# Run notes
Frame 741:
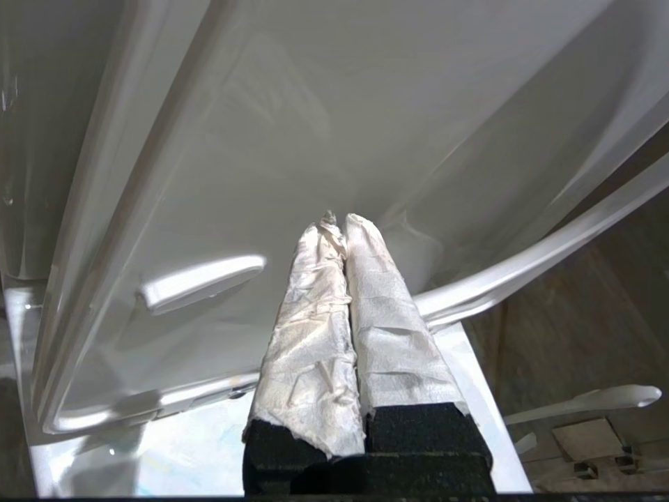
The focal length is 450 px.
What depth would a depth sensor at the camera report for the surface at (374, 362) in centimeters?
The surface at (374, 362) sits about 8.7cm away.
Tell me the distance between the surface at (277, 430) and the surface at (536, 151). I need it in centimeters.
Somewhere around 27.7cm.
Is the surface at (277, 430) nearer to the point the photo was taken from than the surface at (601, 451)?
yes
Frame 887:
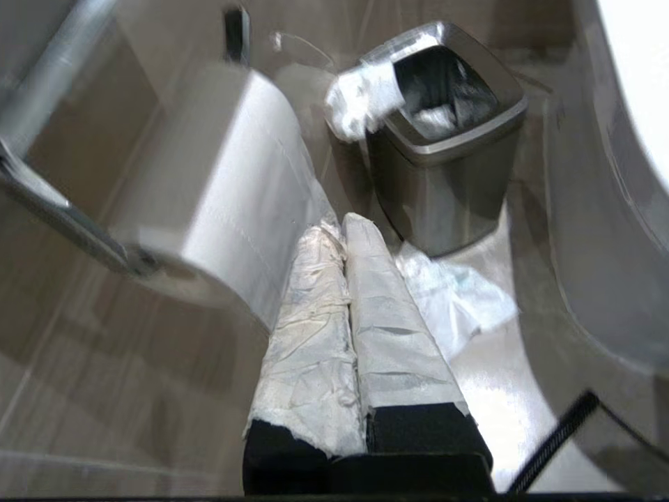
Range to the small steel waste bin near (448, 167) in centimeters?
Maybe 62.4cm.
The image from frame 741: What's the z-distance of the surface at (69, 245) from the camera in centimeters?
Somewhere near 15.6cm.
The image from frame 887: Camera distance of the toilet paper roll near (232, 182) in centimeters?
About 20.3cm.
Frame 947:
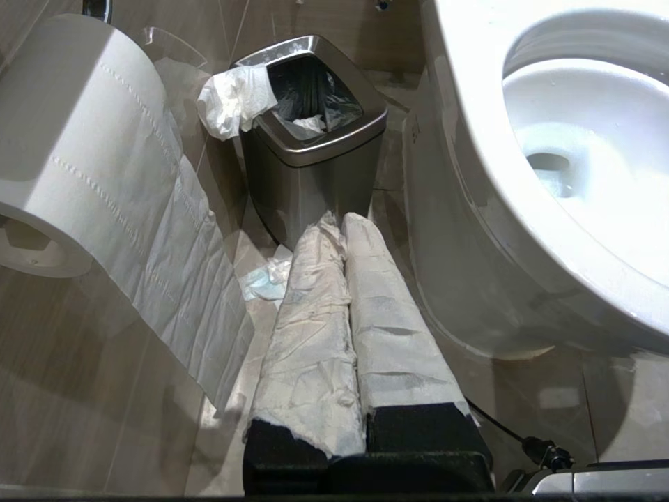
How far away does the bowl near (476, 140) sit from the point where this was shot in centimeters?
Its depth is about 46.3cm.
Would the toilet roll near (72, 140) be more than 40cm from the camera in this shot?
no
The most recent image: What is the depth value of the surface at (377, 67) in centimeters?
The camera is 114.1cm from the surface at (377, 67).
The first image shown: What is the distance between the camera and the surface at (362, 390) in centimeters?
Roughly 8.3cm.
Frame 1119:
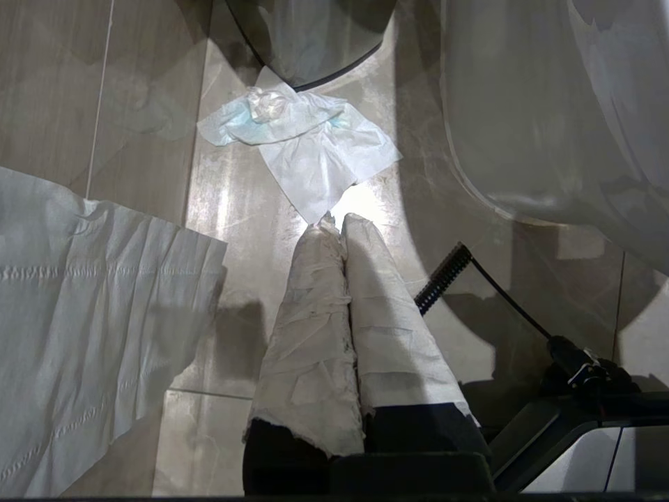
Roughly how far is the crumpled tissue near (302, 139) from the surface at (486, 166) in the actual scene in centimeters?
Looks like 24.7cm.
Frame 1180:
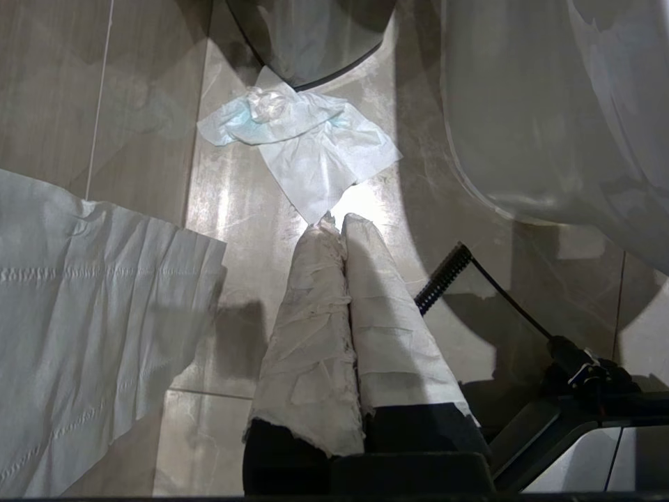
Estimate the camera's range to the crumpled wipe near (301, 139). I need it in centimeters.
The depth is 62.6cm.
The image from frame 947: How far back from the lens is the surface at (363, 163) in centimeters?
Around 67.9cm.
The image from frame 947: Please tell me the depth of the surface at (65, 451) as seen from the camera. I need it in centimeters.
The camera is 33.7cm from the surface at (65, 451).
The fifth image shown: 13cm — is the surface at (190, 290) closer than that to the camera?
no
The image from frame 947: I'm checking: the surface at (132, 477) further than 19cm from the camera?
yes
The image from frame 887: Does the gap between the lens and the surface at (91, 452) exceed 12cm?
yes
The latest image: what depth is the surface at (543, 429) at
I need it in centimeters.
Around 41.6cm.
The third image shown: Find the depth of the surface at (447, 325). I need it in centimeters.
Around 80.1cm.
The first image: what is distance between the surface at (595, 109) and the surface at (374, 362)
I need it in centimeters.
Straight line: 27.8cm.
